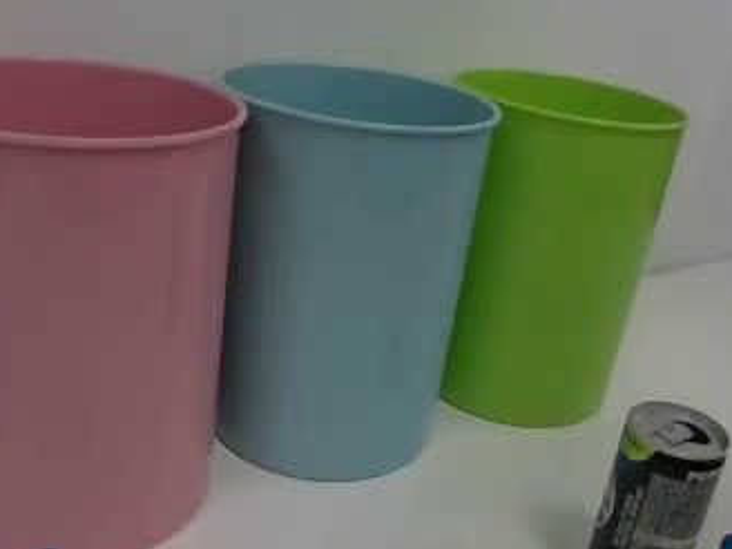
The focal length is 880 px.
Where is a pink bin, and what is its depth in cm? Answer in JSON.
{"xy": [59, 304], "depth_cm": 37.4}
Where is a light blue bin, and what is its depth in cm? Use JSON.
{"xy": [344, 266], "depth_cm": 46.6}
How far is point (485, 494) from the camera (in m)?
0.541
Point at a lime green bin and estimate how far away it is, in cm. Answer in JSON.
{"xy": [556, 244], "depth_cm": 56.5}
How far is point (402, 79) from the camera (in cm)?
57.9
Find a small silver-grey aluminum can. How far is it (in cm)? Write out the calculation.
Pixel: (655, 507)
Endpoints: (606, 492), (701, 523)
Size in the image = sqrt((701 - 606)^2 + (523 - 492)^2) = 100 px
Real size: about 4.8 cm
Distance from the camera = focal length * real size / size in the image = 880 * 4.8 / 100 = 42.2 cm
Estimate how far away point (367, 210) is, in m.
0.455
